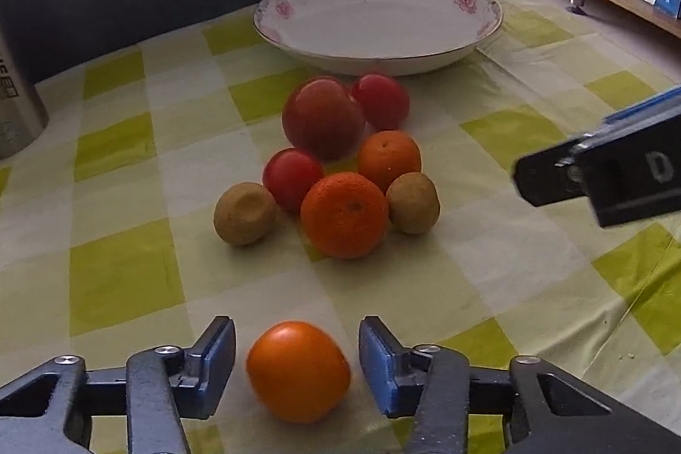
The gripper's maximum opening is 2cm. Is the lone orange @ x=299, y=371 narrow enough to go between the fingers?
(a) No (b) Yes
(a)
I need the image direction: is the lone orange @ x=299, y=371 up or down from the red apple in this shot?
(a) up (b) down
(b)
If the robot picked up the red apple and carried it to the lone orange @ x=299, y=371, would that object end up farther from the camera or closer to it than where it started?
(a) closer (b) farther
(a)
